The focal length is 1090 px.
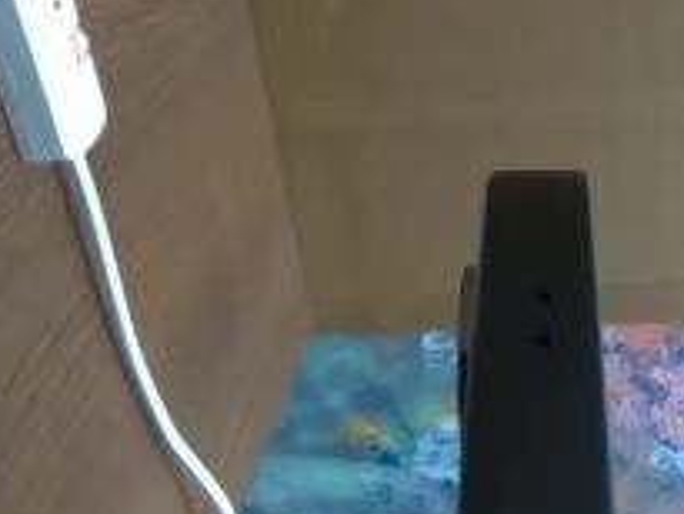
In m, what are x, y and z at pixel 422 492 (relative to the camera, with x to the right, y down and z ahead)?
(0.088, 0.256, 1.177)

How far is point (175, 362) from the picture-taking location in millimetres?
756

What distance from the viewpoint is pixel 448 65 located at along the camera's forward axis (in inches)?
36.89

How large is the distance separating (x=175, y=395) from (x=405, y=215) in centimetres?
33.5

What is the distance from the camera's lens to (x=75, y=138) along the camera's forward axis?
0.586 meters

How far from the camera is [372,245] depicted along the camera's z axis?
3.382 feet

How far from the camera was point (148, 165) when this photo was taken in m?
0.737

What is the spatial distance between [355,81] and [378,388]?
329 millimetres

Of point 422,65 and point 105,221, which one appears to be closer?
point 105,221

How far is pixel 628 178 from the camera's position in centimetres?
95.0

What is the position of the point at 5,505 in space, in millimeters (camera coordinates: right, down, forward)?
(-157, 119, 549)

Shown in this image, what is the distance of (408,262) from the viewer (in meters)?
1.031

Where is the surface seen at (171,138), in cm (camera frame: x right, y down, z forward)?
(-11.1, -8.0, 77.7)

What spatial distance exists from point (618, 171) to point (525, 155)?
85mm

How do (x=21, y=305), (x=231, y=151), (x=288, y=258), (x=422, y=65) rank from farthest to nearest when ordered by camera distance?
(x=288, y=258) → (x=422, y=65) → (x=231, y=151) → (x=21, y=305)

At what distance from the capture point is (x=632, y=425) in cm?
107.8

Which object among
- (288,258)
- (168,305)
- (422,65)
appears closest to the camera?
(168,305)

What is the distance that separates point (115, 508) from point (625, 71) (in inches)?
21.26

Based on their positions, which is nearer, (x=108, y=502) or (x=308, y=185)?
(x=108, y=502)

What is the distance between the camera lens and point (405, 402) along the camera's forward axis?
112.3 centimetres

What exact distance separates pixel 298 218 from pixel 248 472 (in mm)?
259

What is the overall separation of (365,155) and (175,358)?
1.025ft

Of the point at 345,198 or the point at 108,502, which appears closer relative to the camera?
the point at 108,502
